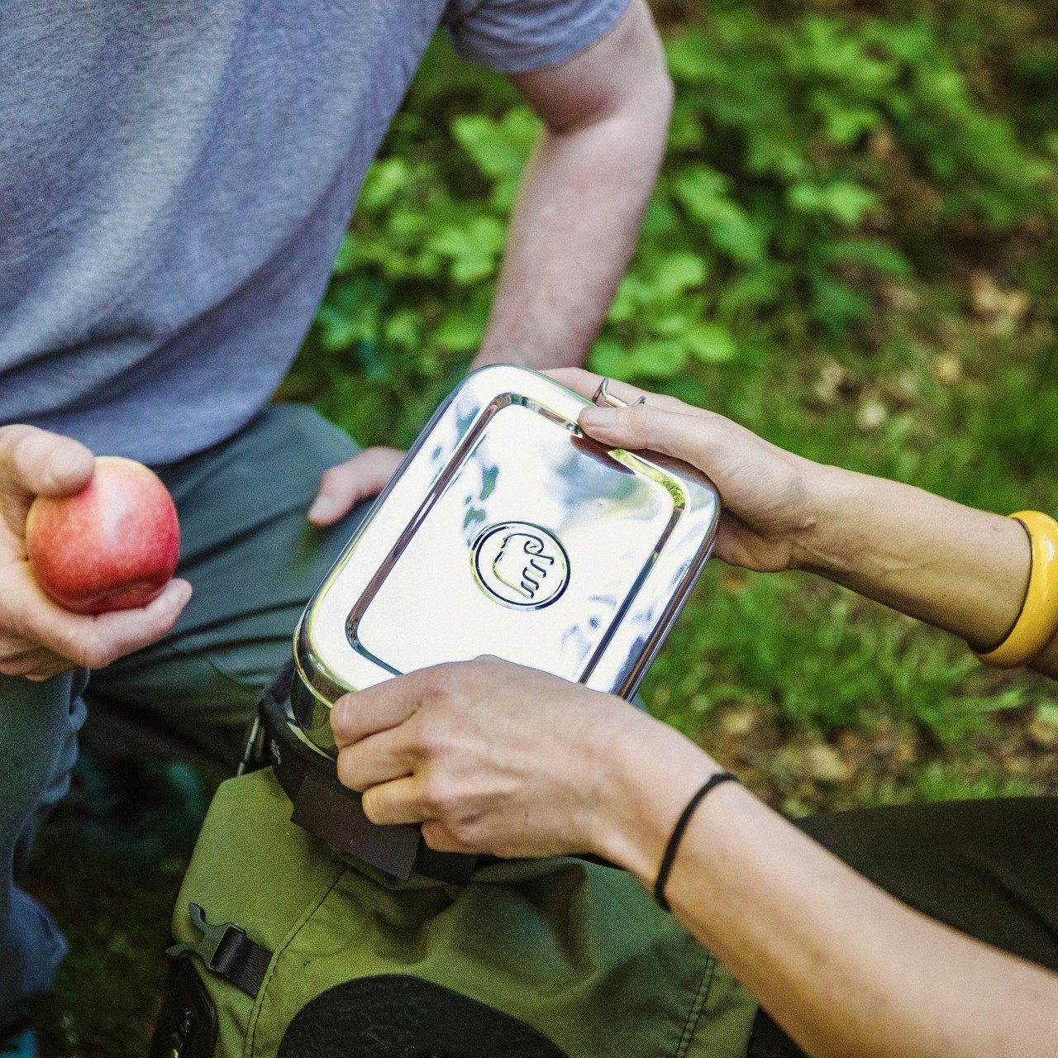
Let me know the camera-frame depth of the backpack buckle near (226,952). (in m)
0.736 meters
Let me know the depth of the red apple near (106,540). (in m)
0.746 meters
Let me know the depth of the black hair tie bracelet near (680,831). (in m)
0.674 meters
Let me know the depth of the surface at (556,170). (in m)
1.052 meters
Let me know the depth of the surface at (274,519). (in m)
0.992 meters
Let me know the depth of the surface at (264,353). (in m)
0.985 meters
